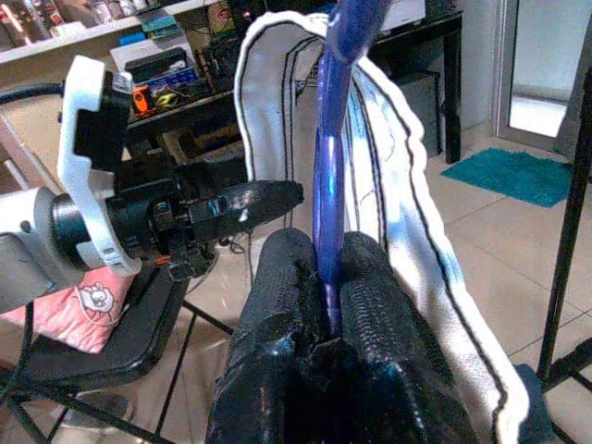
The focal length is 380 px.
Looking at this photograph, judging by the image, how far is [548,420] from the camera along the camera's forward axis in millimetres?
747

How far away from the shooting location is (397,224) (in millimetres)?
118

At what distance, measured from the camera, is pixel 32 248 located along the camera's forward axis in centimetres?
20.1

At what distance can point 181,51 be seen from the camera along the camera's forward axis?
1.192 meters

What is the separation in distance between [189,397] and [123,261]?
95.8 cm

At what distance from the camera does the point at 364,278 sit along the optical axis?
0.070 m

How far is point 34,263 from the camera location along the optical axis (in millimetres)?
205

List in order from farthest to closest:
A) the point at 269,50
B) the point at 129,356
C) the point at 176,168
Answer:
the point at 129,356 > the point at 176,168 > the point at 269,50

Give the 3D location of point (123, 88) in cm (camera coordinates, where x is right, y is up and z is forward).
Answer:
(-8.3, 6.2, 17.7)

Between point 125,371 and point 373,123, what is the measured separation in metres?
0.826

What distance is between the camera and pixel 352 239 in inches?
3.31

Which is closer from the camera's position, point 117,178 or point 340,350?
point 340,350

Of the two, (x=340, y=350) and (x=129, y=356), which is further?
(x=129, y=356)

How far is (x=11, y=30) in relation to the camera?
118.3cm

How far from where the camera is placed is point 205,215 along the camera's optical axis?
199 mm

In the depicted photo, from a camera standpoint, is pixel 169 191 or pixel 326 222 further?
pixel 169 191

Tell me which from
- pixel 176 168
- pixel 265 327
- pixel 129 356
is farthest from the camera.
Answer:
pixel 129 356

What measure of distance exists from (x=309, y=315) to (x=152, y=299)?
3.023ft

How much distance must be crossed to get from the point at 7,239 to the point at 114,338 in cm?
74.8

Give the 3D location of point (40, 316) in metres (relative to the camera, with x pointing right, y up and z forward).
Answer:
(-0.553, -0.213, 0.792)

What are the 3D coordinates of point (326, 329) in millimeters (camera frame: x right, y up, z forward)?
(5, -20, 66)

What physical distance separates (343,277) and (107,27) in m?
1.428
